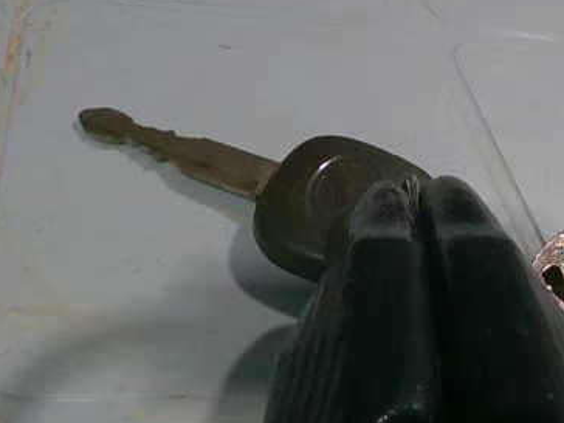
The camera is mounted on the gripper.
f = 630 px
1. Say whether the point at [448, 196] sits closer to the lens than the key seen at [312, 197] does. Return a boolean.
true
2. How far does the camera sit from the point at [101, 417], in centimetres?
10.3 cm
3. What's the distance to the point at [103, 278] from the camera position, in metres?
0.117 m
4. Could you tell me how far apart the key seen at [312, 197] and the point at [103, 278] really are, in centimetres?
4.0 cm
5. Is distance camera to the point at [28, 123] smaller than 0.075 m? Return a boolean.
false
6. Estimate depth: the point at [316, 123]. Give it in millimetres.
144 mm
